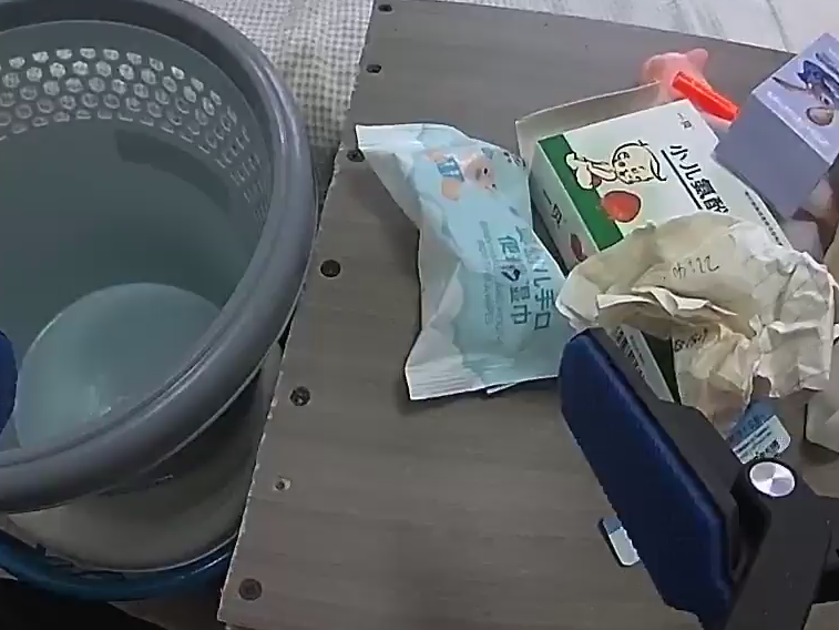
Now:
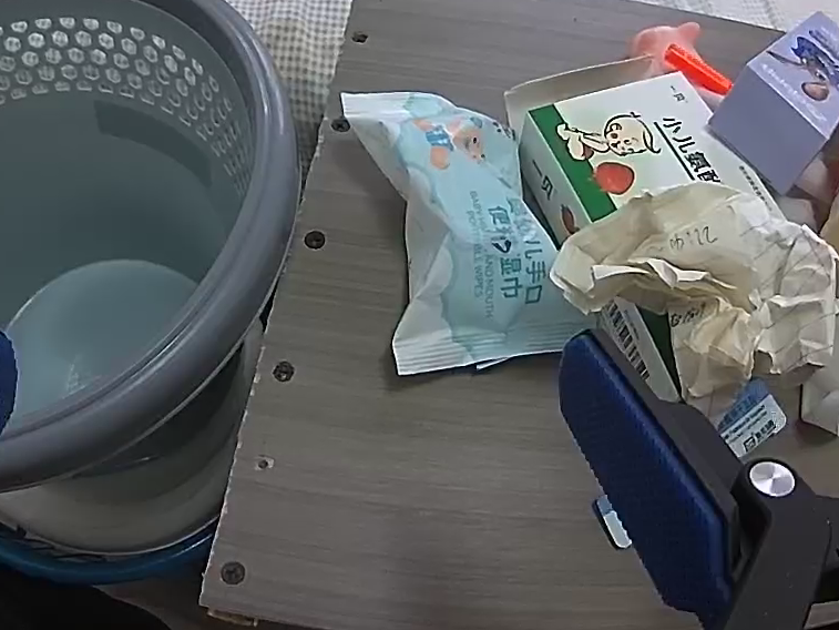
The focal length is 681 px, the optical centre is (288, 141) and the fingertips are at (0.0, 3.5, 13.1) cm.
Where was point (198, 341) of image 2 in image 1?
[220, 364]
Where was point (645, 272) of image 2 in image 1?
[648, 300]
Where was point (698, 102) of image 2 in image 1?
[705, 129]
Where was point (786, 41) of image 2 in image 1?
[793, 65]
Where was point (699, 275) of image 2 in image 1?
[700, 303]
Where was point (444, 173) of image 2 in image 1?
[456, 204]
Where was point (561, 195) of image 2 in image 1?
[570, 224]
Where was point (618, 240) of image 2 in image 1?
[623, 268]
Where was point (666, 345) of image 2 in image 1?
[669, 369]
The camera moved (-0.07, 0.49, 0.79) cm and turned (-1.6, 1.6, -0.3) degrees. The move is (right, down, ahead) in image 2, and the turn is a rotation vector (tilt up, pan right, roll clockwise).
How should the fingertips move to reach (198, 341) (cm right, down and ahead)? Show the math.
In image 1: (220, 364)
Lens distortion: small
Without the rotation = (220, 364) rotated by (1.6, -1.6, 0.3) degrees = (200, 343)
Shift in x = 200 - 198 = 2 px, too small to triangulate
Depth by eye: about 20.6 cm
Right of the camera: about -2.8 cm
Down from the camera: about 6.3 cm
From the fingertips = (right, down, depth) - fingertips = (-2.8, 6.3, 20.6) - (0.0, 3.5, 13.1) = (-2.8, 2.8, 7.5) cm
Would the fingertips close on that exact spot? no
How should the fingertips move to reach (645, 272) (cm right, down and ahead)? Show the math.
In image 1: (648, 300)
Lens distortion: too large to triangulate
Depth by eye: about 16.6 cm
Right of the camera: about 9.8 cm
Down from the camera: about 3.6 cm
From the fingertips = (right, down, depth) - fingertips = (9.8, 3.6, 16.6) - (0.0, 3.5, 13.1) = (9.8, 0.1, 3.5) cm
Would the fingertips close on that exact spot? no
